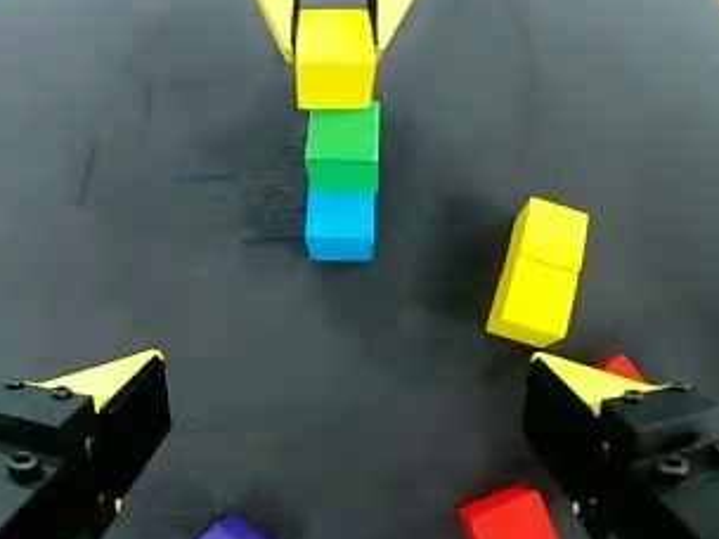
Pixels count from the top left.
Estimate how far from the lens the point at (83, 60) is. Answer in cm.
29.0
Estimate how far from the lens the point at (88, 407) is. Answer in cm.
7.4
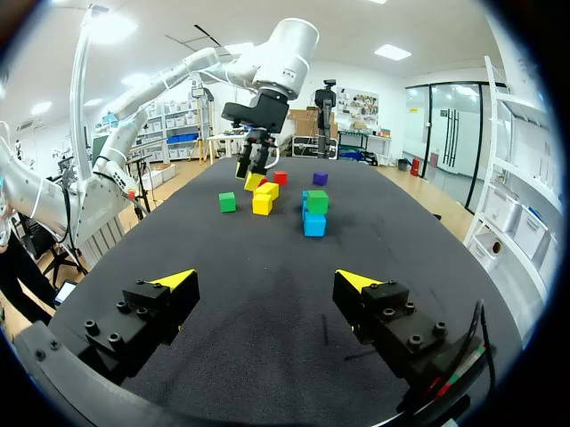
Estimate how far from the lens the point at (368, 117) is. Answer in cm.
390.4
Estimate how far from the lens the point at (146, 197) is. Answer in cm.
132.3
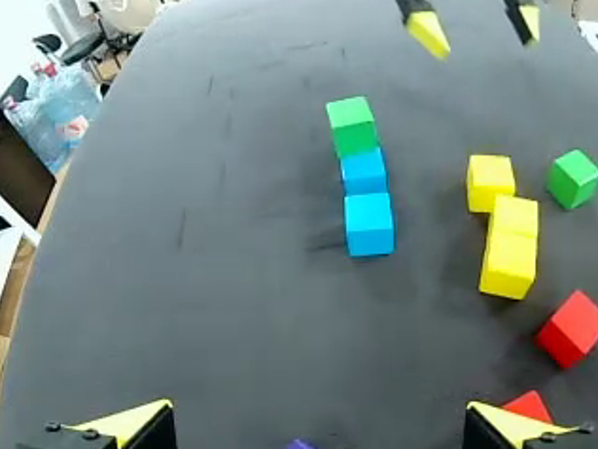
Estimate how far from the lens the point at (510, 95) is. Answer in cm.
34.8
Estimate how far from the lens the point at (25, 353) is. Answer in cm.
28.4
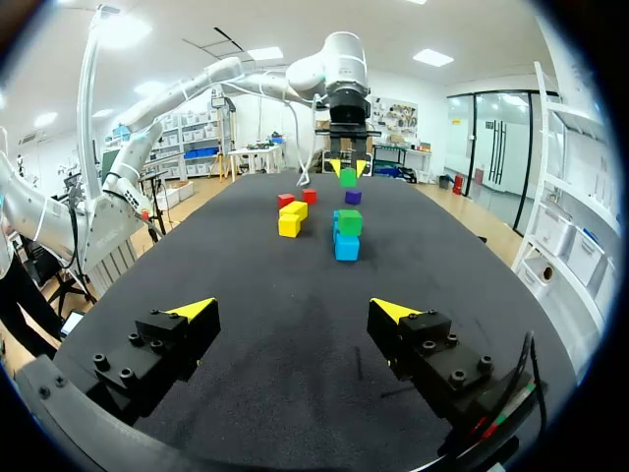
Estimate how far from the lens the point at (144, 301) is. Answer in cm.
19.9
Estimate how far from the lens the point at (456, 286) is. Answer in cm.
22.3
